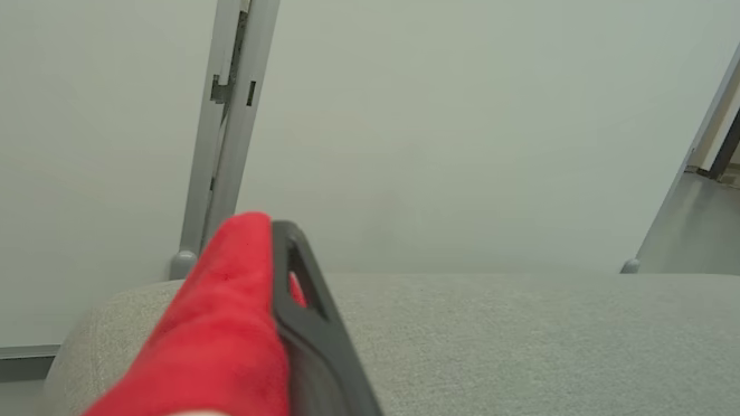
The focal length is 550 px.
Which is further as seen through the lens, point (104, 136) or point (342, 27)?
point (342, 27)

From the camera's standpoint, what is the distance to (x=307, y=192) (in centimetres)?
84.7

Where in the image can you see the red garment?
(216, 327)

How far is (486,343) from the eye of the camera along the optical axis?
52.3 cm

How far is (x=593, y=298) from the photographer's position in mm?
705

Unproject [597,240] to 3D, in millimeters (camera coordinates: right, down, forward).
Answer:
(458, 67, 1256)

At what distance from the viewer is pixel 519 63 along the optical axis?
942 mm

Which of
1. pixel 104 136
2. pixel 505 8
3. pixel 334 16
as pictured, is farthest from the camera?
pixel 505 8

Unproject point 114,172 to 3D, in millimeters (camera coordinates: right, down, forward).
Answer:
(-336, -46, 678)

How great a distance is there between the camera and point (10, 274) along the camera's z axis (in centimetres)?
65.8

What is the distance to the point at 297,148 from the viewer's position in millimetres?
803

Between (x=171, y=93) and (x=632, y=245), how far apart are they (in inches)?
41.64

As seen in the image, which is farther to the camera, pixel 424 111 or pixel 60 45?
pixel 424 111

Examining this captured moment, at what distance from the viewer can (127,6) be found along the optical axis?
0.60 meters

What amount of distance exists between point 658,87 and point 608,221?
0.916 feet

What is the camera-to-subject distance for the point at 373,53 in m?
0.80

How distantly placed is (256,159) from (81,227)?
26.3 cm

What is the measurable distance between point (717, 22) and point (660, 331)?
29.49 inches
